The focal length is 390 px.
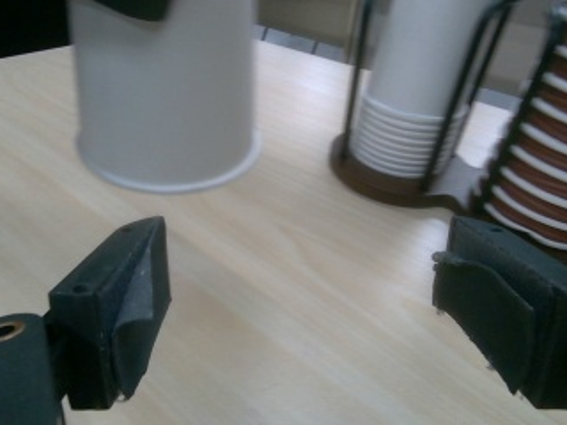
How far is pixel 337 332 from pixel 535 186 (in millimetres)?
142

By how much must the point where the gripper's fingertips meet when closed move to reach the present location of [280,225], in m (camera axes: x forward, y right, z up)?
(0.135, -0.007, -0.002)

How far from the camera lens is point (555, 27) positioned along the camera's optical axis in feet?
0.64

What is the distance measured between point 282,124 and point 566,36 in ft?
0.72

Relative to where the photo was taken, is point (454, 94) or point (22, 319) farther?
point (454, 94)

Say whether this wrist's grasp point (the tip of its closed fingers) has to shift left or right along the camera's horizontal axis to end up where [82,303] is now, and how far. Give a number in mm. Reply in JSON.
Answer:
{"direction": "left", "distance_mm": 38}

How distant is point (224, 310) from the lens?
192mm

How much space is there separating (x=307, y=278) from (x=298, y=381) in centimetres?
6.0

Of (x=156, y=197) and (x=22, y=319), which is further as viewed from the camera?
(x=156, y=197)

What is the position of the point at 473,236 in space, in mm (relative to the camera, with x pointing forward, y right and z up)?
(89, 43, -5)

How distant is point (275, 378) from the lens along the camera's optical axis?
166 mm

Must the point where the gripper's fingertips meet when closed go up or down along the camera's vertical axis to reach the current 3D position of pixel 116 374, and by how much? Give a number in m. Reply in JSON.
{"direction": "down", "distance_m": 0.022}

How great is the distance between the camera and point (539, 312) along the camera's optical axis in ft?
0.23

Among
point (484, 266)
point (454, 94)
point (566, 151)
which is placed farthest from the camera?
point (454, 94)

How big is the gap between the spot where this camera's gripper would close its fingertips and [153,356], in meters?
0.10

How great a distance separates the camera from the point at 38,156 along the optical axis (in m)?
0.28

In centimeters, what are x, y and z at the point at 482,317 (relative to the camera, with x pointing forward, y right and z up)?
(8.3, 4.3, -2.3)

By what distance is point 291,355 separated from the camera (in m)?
0.18

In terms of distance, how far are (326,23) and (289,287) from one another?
162.6 cm

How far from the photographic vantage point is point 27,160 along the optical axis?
279 mm

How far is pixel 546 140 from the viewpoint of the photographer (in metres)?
0.21

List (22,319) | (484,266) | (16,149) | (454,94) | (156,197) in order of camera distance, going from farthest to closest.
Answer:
(16,149)
(156,197)
(454,94)
(484,266)
(22,319)

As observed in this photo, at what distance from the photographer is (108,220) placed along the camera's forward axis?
23.6cm

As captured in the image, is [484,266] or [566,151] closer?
[484,266]

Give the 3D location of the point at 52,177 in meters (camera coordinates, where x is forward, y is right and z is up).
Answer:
(0.264, -0.163, 0.024)

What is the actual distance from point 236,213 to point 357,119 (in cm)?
11.5

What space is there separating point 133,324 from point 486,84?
165.7cm
